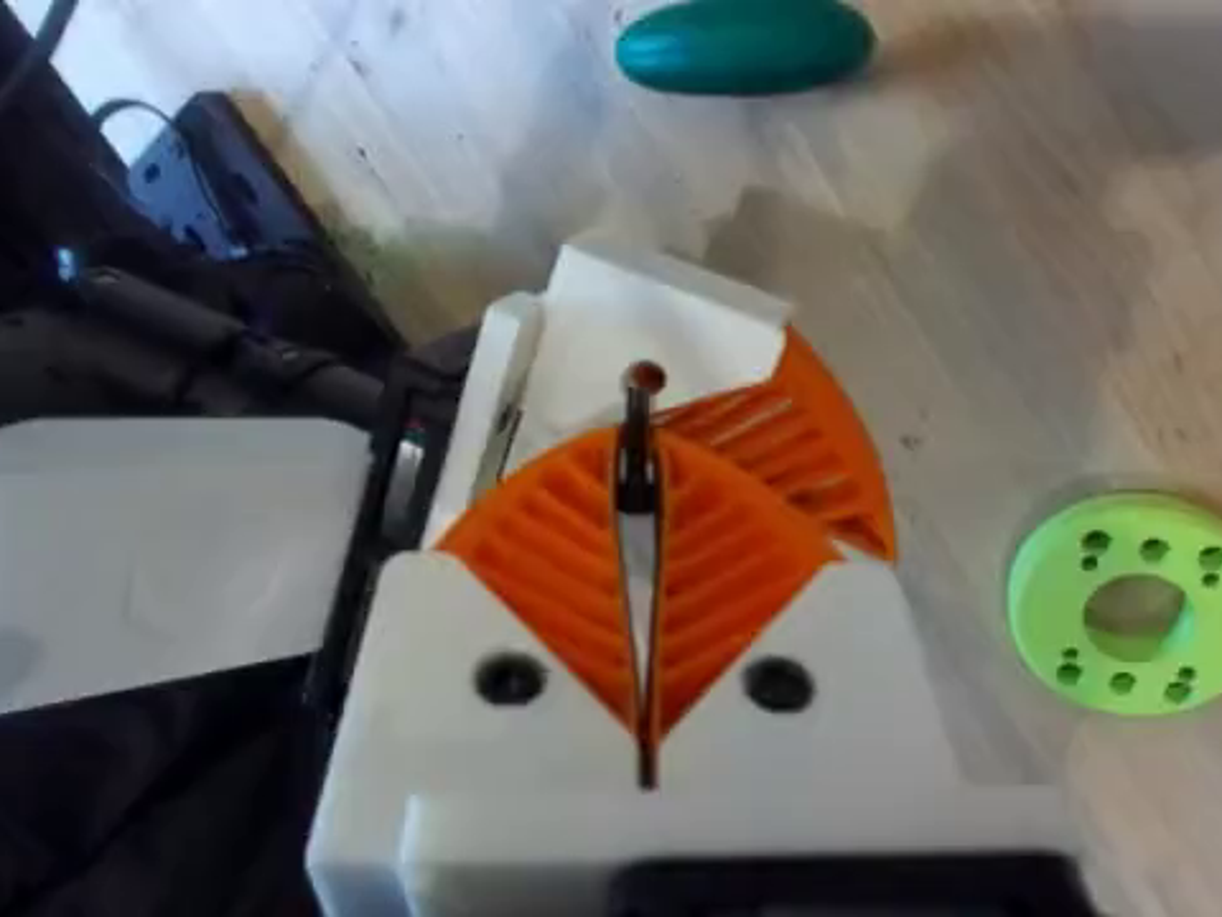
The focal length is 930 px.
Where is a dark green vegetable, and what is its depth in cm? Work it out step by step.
Location: (706, 47)
Opposite edges: (617, 47), (871, 47)
Size in pixels = 871 - 617 = 254 px
Physical size ≈ 8.9 cm
Distance = focal length * physical size / size in pixels = 930 * 8.9 / 254 = 32.6 cm
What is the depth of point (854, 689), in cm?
11.6
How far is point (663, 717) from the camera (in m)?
0.119
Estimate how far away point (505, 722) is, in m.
0.112
